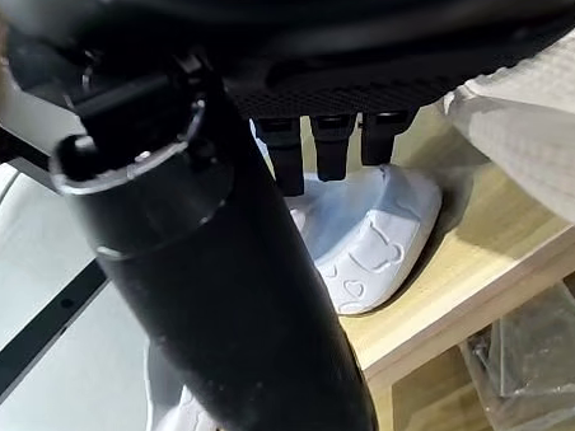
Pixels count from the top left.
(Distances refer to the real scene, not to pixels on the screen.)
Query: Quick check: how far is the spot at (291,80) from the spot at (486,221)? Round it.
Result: Close to 12 cm.
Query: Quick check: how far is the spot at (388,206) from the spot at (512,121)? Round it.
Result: Close to 6 cm.
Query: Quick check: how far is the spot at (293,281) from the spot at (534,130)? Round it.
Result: Close to 8 cm.
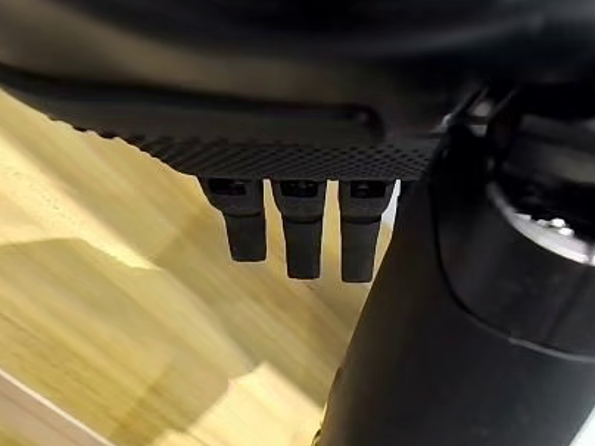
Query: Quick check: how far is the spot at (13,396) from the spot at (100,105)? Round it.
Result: Close to 10 cm.
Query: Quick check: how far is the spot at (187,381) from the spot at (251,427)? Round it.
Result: Close to 3 cm.
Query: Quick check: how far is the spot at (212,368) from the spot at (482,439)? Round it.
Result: Close to 14 cm.
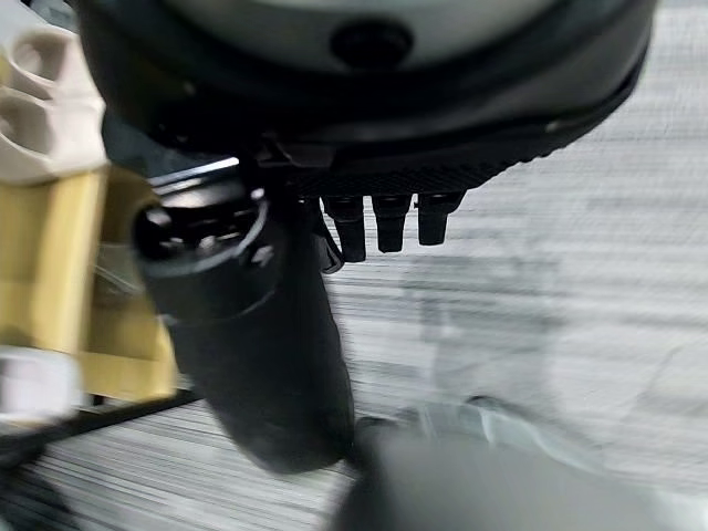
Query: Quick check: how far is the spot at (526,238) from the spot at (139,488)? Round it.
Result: Close to 90 cm.
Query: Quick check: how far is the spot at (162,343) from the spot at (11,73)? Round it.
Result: Close to 44 cm.
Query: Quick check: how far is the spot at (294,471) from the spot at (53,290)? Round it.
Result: Close to 53 cm.
